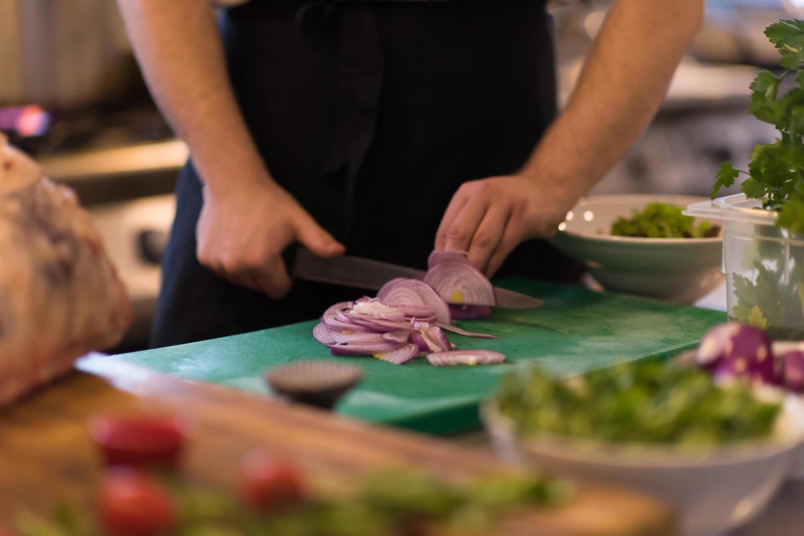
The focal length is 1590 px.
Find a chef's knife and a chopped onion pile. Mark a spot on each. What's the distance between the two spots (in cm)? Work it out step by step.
Chef's knife: pixel (380, 277), depth ≈ 141.1 cm
Chopped onion pile: pixel (412, 316), depth ≈ 130.7 cm
Difference across the image ≈ 4.3 cm
Depth difference = 141.1 - 130.7 = 10.4 cm
Distance = √(difference across the image² + depth difference²) = √(4.3² + 10.4²) = 11.3 cm
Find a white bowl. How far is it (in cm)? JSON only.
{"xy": [639, 253], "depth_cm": 146.5}
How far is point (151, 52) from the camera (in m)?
1.52
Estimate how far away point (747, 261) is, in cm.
120.6
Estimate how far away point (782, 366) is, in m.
1.04
